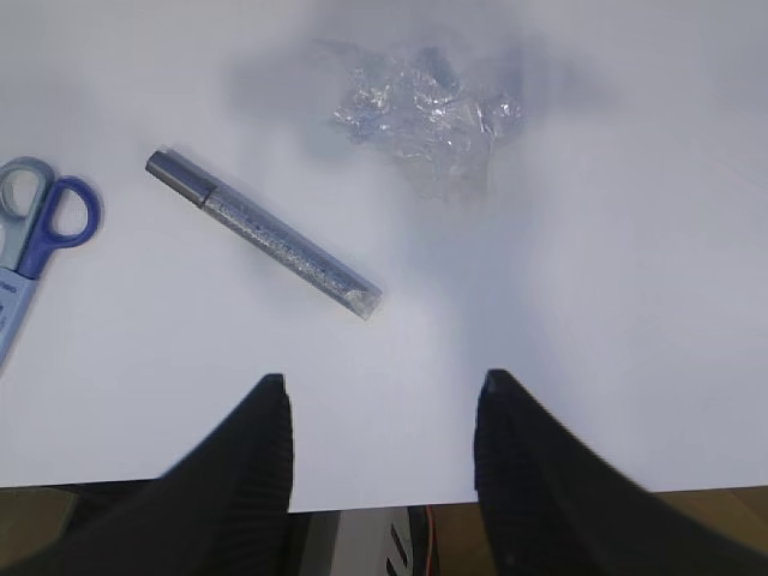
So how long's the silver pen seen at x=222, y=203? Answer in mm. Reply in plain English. 130 millimetres end to end.
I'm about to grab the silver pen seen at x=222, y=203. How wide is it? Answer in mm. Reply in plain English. Something like 18 millimetres.
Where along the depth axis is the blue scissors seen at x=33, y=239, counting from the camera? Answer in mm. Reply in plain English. The blue scissors seen at x=33, y=239 sits about 296 millimetres away.
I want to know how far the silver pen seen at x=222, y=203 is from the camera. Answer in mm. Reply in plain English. 286 millimetres or so.
